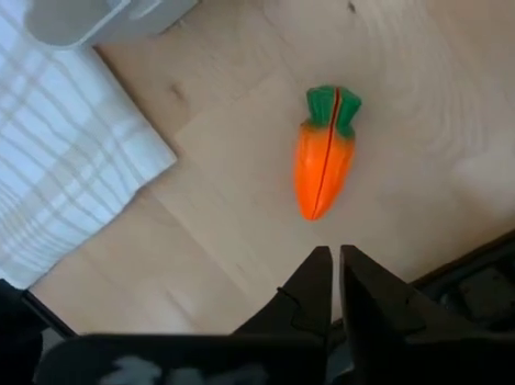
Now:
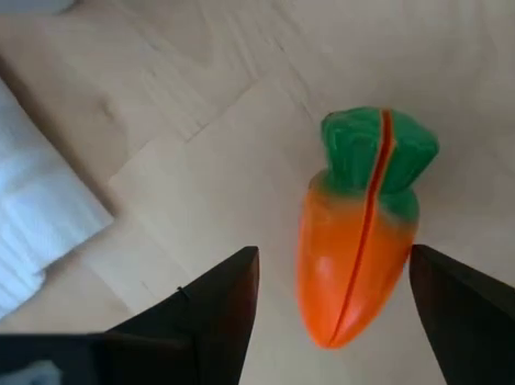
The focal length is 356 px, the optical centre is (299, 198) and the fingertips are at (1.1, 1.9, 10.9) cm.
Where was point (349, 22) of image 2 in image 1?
[318, 43]
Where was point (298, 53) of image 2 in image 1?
[291, 59]
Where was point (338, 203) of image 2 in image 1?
[317, 130]
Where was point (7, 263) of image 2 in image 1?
[109, 187]
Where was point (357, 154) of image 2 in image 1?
[324, 106]
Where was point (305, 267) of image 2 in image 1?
[300, 168]
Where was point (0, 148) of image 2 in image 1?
[117, 115]
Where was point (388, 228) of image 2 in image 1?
[340, 143]
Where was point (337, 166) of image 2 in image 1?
[314, 113]
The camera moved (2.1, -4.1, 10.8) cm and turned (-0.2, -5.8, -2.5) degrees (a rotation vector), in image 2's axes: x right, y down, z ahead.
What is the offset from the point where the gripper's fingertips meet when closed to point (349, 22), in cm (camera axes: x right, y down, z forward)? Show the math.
In image 1: (318, 43)
Lens distortion: small, but the point shifts too little to triangulate reliably
Depth by eye ~ 10.8 cm
Right of the camera = (x - centre x) * depth / focal length = (349 - 299) * 10.8 / 356 = 1.5 cm
Down from the camera = (y - centre y) * depth / focal length = (22 - 198) * 10.8 / 356 = -5.3 cm
Offset = (right, down, depth) - fingertips = (1.5, -5.3, 10.8) - (1.1, 1.9, 10.9) = (0.4, -7.2, -0.1) cm
Between the fingers? no
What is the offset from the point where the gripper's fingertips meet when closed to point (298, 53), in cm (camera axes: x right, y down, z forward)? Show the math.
In image 1: (291, 59)
Lens distortion: small
Corrected for the turn = (291, 59) rotated by (0.2, 5.8, 2.5) degrees = (333, 58)
Shift in x = 333 - 298 = 35 px
Pixels from centre = 333 - 299 = 34 px
Depth = (focal length * move right - pixels from centre * move ahead) / shift = (356 * 2.1 - 34 * 10.8) / 35 = (747.6 - 367.2) / 35 = 380.4 / 35 = 10.9 cm
Right of the camera = (x - centre x) * depth / focal length = (298 - 299) * 10.9 / 356 = 0.0 cm
Down from the camera = (y - centre y) * depth / focal length = (53 - 198) * 10.9 / 356 = -4.4 cm
Offset = (right, down, depth) - fingertips = (0.0, -4.4, 10.9) - (1.1, 1.9, 10.9) = (-1.1, -6.3, 0.0) cm
Between the fingers? no
